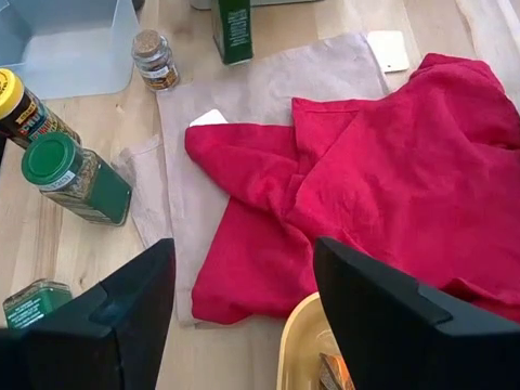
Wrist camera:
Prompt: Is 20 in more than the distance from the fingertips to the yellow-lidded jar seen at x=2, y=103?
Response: Yes

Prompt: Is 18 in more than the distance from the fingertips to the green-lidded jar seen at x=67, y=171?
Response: Yes

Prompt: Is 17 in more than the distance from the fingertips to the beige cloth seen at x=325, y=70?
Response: Yes

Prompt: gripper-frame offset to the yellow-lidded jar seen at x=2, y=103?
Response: 7.3 in to the left, 1.0 in up, 8.2 in forward

